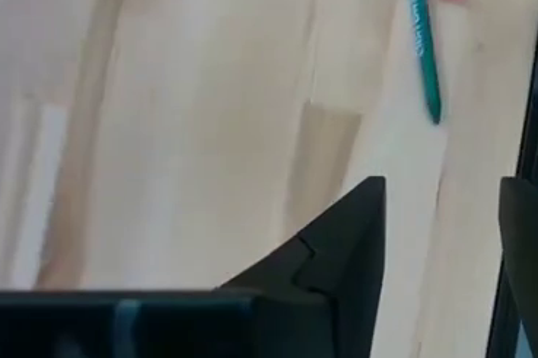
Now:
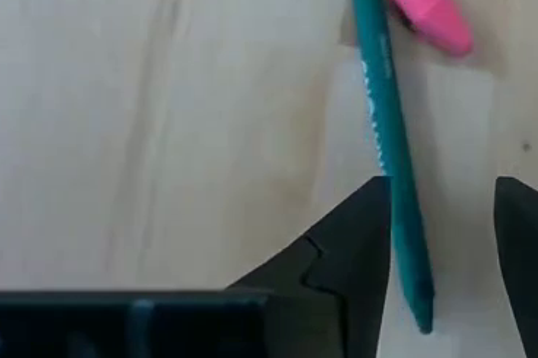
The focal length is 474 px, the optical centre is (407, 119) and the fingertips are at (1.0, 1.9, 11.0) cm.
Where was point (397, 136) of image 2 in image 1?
[427, 34]
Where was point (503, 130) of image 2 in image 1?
[470, 36]
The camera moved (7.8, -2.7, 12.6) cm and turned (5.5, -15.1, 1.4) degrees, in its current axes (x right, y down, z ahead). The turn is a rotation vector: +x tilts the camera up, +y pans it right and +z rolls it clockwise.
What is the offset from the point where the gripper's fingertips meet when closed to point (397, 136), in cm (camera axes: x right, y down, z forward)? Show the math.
In image 1: (427, 34)
Lens distortion: small
Without the rotation = (427, 34) rotated by (-5.5, 15.1, -1.4) degrees = (554, 76)
Parallax in x = 554 − 397 = 157 px
Pixels from centre = 554 − 407 = 147 px
Depth = (focal length × move right − pixels from centre × move ahead) / parallax = (474 × 7.8 − 147 × 12.6) / 157 = (3697.2 − 1852.2) / 157 = 1845 / 157 = 11.8 cm
Right of the camera = (x − centre x) × depth / focal length = (397 − 407) × 11.8 / 474 = -0.2 cm
Down from the camera = (y − centre y) × depth / focal length = (136 − 119) × 11.8 / 474 = 0.4 cm
Offset = (right, down, depth) − fingertips = (-0.2, 0.4, 11.8) − (1.0, 1.9, 11.0) = (-1.2, -1.5, 0.8) cm
Between the fingers? maybe
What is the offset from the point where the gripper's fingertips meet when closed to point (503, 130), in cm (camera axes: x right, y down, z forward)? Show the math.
In image 1: (470, 36)
Lens distortion: small
Without the rotation = (470, 36) rotated by (-5.5, 15.1, -1.4) degrees = (602, 75)
Parallax in x = 602 − 503 = 99 px
Pixels from centre = 602 − 407 = 195 px
Depth = (focal length × move right − pixels from centre × move ahead) / parallax = (474 × 7.8 − 195 × 12.6) / 99 = (3697.2 − 2457) / 99 = 1240.2 / 99 = 12.5 cm
Right of the camera = (x − centre x) × depth / focal length = (503 − 407) × 12.5 / 474 = 2.5 cm
Down from the camera = (y − centre y) × depth / focal length = (130 − 119) × 12.5 / 474 = 0.3 cm
Offset = (right, down, depth) − fingertips = (2.5, 0.3, 12.5) − (1.0, 1.9, 11.0) = (1.5, -1.6, 1.5) cm
Between the fingers? no
